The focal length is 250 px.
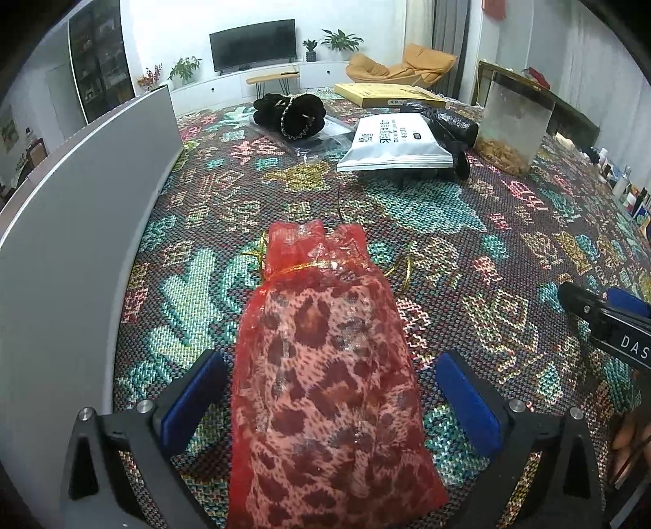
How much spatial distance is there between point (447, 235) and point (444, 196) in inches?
1.86

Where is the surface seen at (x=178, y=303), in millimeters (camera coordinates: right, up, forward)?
(-86, -14, 125)

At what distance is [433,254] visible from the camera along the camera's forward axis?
0.146 m

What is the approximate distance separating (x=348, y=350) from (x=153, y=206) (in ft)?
0.723

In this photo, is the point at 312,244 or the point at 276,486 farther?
the point at 312,244

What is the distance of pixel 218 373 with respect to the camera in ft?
0.321

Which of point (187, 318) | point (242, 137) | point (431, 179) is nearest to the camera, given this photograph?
point (187, 318)

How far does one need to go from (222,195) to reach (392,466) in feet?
0.681

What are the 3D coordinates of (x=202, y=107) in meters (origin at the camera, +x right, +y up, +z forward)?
(-1.309, 1.779, 1.898)

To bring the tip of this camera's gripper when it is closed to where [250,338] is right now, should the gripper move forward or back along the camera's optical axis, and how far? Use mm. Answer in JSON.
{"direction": "back", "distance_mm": 55}

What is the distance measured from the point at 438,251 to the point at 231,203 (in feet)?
0.501

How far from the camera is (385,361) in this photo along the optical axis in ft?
0.225

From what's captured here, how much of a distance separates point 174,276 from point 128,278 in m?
0.043

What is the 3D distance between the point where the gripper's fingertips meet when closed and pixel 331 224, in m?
0.077

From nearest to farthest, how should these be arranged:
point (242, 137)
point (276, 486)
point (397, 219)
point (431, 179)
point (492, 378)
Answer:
point (276, 486), point (492, 378), point (397, 219), point (431, 179), point (242, 137)

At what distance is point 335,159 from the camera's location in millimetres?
215

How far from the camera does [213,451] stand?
0.269 feet

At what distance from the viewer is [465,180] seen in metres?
0.200

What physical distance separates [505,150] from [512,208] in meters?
0.094

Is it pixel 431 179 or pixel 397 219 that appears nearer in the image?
pixel 397 219

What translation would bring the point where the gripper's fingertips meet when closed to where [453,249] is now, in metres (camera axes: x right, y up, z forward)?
(0.081, 0.054, 0.018)

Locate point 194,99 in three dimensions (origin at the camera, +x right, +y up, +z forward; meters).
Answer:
(-1.386, 1.854, 1.805)

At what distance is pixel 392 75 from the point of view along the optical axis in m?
1.282

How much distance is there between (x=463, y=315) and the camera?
12.2 centimetres

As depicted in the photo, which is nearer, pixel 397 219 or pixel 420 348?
pixel 420 348

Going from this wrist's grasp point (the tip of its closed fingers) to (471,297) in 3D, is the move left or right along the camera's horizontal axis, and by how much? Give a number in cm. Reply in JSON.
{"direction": "right", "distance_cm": 8.2}

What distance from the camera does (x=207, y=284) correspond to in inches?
5.28
